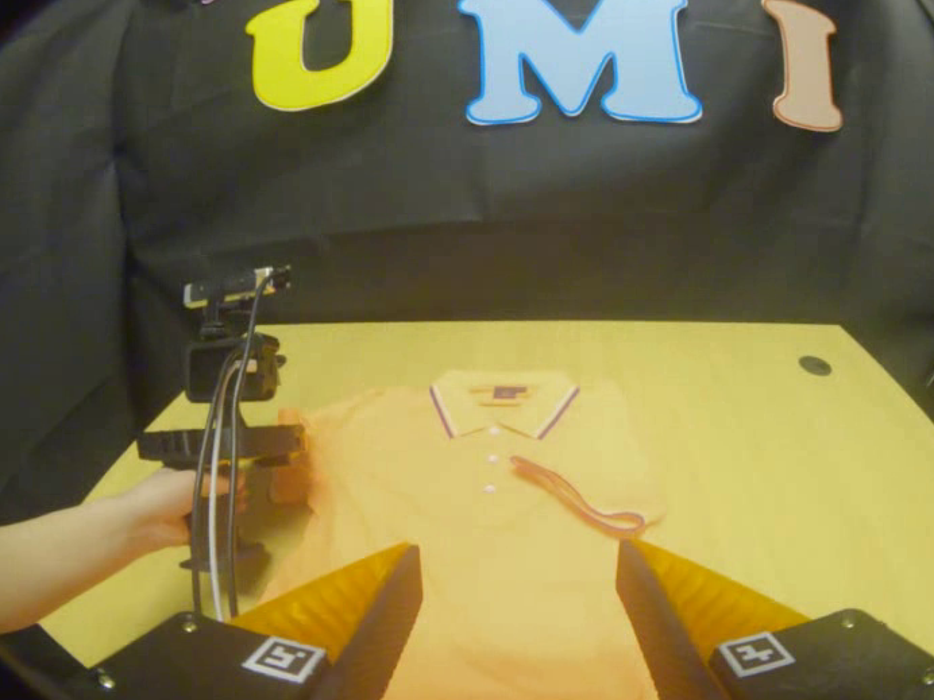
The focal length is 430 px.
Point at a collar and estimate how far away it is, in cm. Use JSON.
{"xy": [512, 398], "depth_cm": 49.3}
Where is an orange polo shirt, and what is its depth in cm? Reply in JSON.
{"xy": [416, 459], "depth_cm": 41.6}
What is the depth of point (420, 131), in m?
0.55
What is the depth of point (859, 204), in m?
0.53
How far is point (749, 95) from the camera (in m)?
0.47
